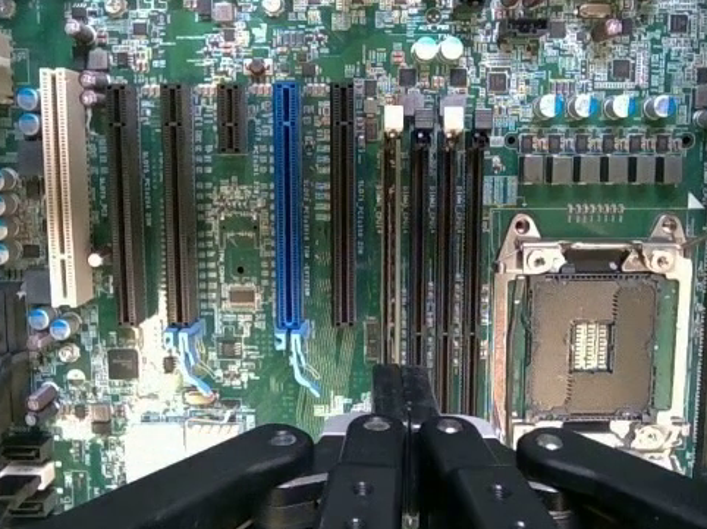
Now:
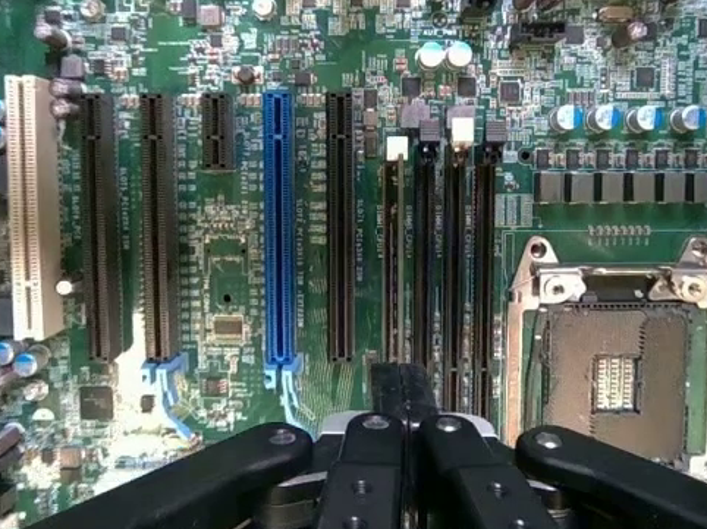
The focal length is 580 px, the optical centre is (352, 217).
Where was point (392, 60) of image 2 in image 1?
[390, 53]
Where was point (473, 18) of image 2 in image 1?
[464, 14]
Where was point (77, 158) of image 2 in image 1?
[103, 143]
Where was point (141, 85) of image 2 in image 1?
[161, 76]
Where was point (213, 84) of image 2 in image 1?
[227, 75]
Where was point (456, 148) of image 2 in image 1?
[448, 134]
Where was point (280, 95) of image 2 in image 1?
[289, 86]
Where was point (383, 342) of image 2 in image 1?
[382, 309]
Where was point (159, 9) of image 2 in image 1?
[176, 6]
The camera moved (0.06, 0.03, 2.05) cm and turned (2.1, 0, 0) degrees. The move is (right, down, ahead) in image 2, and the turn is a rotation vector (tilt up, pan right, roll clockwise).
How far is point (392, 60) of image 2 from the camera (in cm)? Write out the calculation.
Same point in image 1: (390, 53)
Lens distortion: small
Corrected for the turn = (390, 53) rotated by (-2.1, 0, 0) degrees = (390, 76)
Parallax in y = 76 - 60 = 16 px
Pixels from centre = 76 - 217 = -141 px
Depth = (focal length * move down - pixels from centre * move ahead) / parallax = (580 * 0.03 - (-141) * 2.05) / 16 = (17.4 - (-289.05)) / 16 = 306.45 / 16 = 19.2 cm
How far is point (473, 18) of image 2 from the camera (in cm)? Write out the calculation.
Same point in image 1: (464, 14)
Lens distortion: small
Corrected for the turn = (464, 14) rotated by (-2.1, 0, 0) degrees = (463, 38)
Parallax in y = 38 - 18 = 20 px
Pixels from centre = 38 - 217 = -179 px
Depth = (focal length * move down - pixels from centre * move ahead) / parallax = (580 * 0.03 - (-179) * 2.05) / 20 = (17.4 - (-366.95)) / 20 = 384.35 / 20 = 19.2 cm
